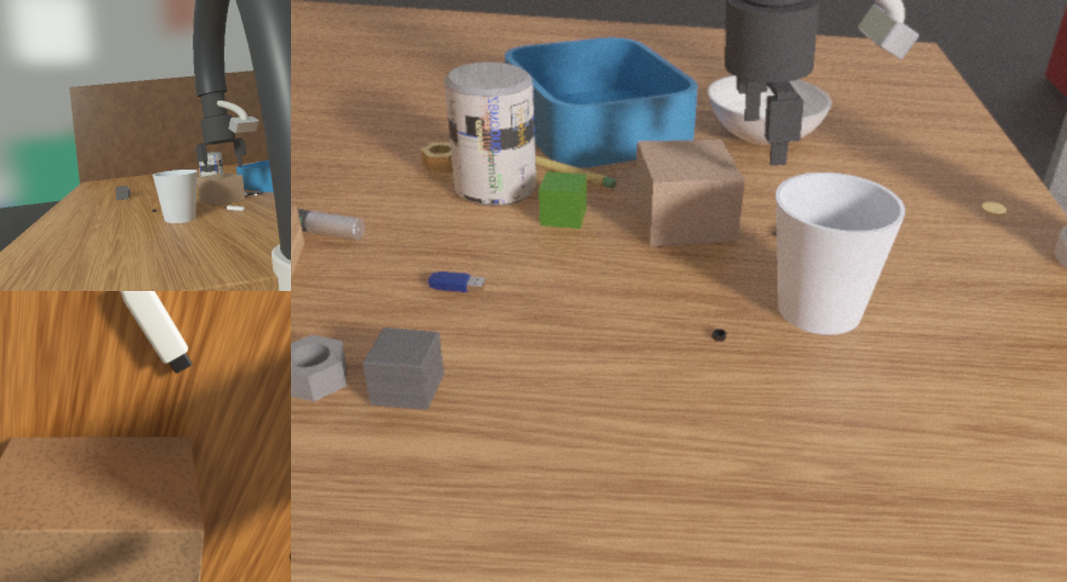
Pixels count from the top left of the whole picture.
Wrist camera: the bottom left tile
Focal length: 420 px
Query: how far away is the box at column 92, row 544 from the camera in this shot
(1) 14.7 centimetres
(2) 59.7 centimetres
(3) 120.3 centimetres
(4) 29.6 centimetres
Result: 1
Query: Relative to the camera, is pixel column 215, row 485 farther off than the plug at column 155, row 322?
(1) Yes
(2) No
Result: 1
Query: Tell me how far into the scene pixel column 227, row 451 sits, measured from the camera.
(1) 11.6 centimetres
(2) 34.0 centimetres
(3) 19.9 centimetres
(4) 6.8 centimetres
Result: 3
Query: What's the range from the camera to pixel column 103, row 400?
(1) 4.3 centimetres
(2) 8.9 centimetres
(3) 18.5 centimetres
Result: 3
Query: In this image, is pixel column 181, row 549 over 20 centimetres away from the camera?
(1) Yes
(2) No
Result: 2
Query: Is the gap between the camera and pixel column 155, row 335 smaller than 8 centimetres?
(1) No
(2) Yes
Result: 1
